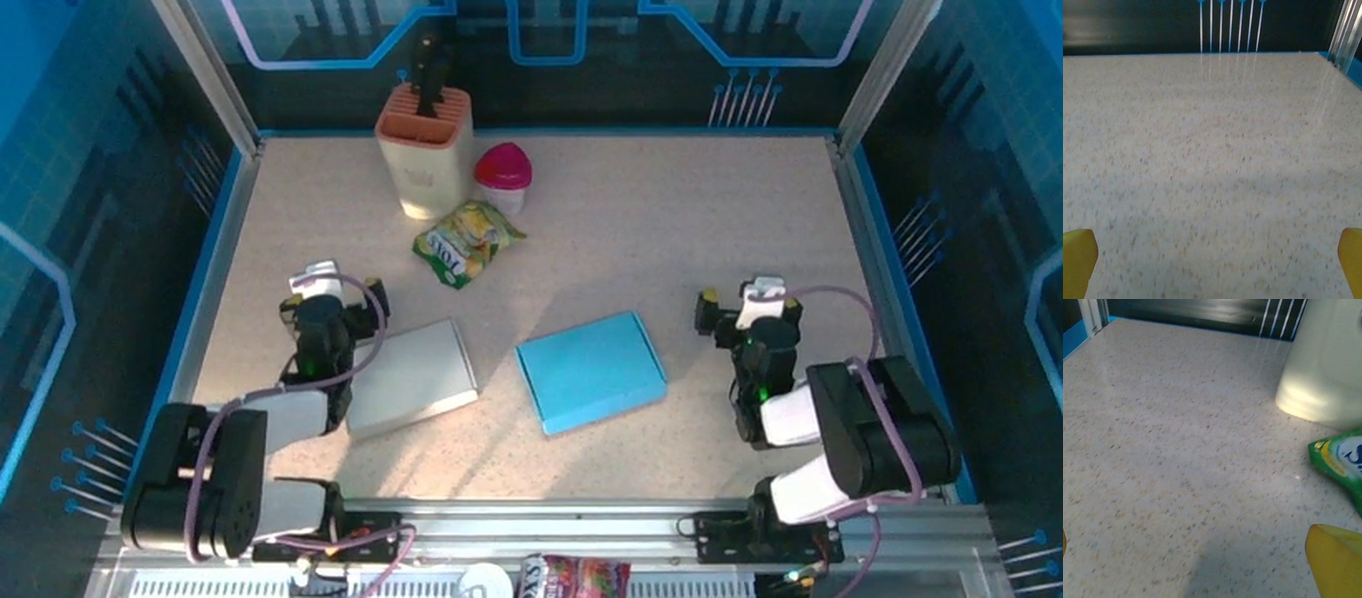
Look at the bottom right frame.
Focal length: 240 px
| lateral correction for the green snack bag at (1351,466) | right |
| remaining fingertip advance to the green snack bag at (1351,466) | 11.4 cm |
